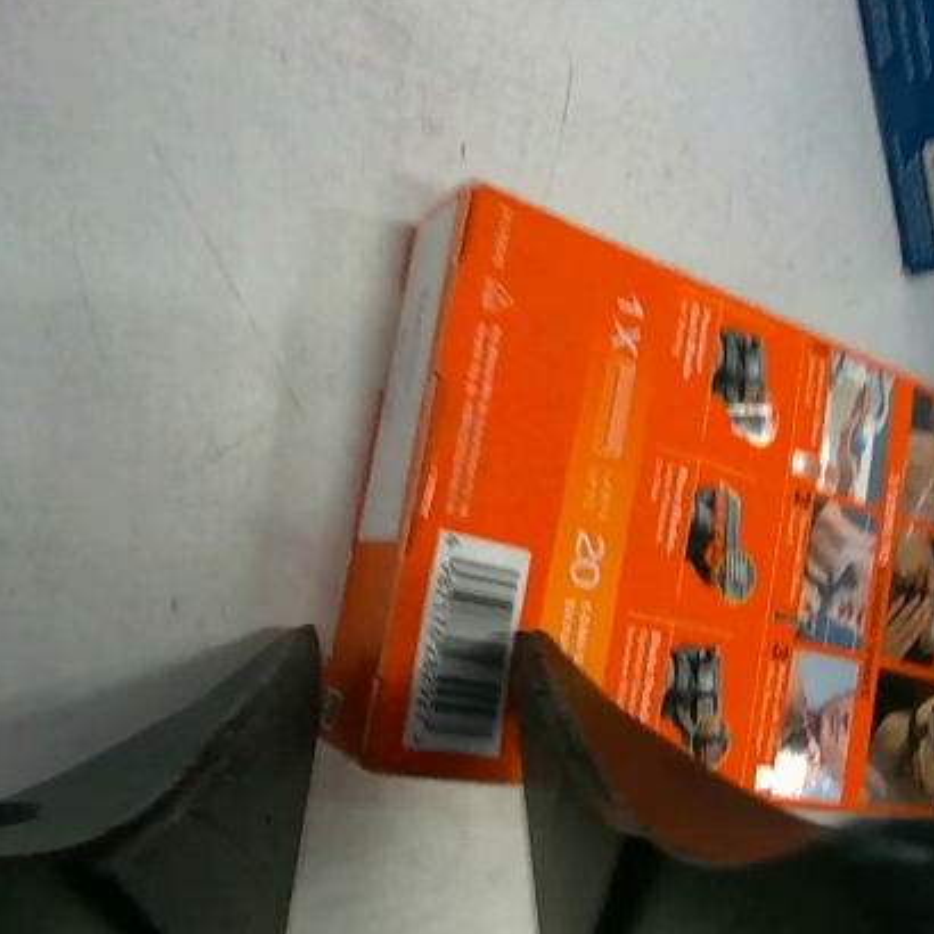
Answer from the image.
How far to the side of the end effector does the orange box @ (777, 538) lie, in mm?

71 mm to the right

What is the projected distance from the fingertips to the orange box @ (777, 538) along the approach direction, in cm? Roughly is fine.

4 cm

